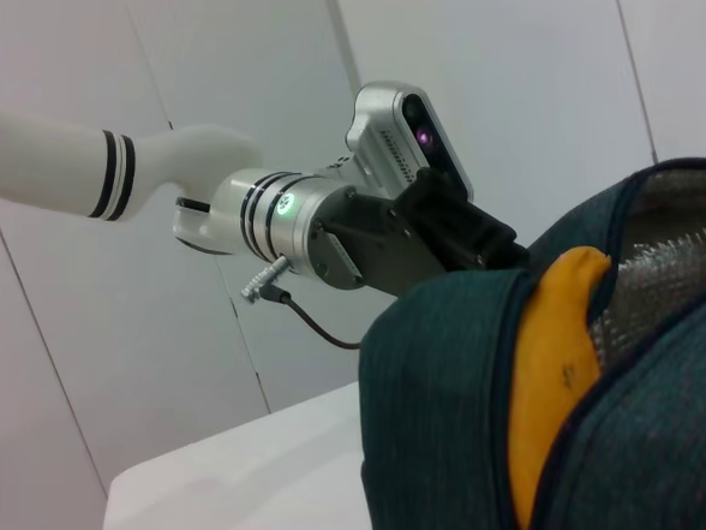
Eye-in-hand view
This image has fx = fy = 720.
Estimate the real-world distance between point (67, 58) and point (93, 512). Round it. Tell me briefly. Around 0.9 m, point to point.
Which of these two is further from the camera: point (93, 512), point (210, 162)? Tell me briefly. Point (93, 512), I'd say.
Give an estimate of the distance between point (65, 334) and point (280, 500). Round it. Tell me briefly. Around 1.1 m.
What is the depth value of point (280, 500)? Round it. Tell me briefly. About 0.5 m from the camera.
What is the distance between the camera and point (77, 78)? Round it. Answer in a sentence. It's about 1.4 m away.
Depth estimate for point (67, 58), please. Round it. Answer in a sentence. I'd estimate 1.4 m.
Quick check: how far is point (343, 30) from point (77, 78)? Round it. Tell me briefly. Approximately 0.5 m.
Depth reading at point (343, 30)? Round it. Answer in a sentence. It's about 1.4 m away.
